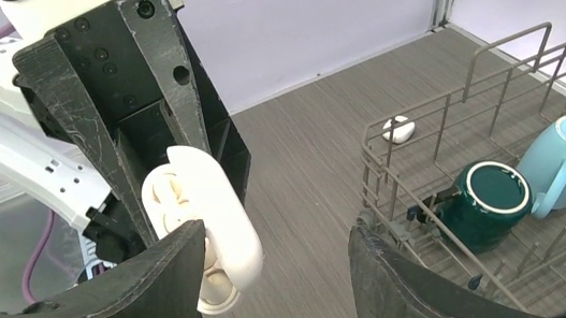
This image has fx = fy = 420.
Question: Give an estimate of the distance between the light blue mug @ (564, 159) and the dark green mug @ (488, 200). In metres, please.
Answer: The distance is about 0.12 m.

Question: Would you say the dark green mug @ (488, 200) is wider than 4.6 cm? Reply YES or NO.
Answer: YES.

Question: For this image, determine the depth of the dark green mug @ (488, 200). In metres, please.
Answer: It's about 0.46 m away.

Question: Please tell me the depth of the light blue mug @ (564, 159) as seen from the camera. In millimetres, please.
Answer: About 486 mm from the camera.

